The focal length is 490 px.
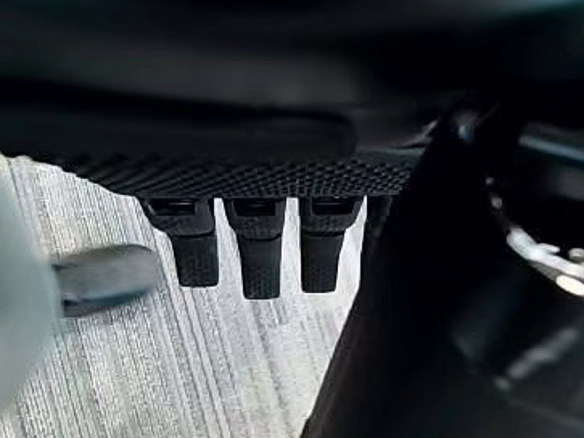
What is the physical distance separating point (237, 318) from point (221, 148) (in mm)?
592

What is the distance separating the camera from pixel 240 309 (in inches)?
25.31

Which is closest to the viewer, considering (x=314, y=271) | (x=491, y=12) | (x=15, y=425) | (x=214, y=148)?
(x=491, y=12)

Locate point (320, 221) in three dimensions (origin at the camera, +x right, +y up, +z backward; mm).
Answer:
(8, -1, -132)

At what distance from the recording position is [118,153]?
0.233ft

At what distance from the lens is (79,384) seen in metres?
0.548

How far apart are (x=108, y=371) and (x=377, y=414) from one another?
1.868ft

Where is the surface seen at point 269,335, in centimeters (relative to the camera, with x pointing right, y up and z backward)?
(-3.1, -16.0, -65.8)

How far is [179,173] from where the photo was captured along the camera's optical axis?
81 mm

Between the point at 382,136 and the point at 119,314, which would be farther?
the point at 119,314

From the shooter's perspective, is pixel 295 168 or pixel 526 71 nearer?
pixel 526 71

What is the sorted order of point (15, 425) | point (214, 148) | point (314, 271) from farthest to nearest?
point (15, 425), point (314, 271), point (214, 148)

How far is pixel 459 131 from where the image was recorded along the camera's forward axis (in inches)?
2.21

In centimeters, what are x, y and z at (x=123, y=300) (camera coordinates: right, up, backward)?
(-19.8, -9.6, -57.3)

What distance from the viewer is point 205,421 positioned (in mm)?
602

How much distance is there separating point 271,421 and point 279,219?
0.578m

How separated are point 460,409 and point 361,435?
0.62 inches

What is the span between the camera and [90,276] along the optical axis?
0.551 m

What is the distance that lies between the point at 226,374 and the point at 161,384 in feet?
0.268

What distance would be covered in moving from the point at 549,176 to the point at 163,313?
588mm

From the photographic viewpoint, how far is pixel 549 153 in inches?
2.08

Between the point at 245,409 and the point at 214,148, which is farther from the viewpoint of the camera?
the point at 245,409

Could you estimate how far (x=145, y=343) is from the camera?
0.584m
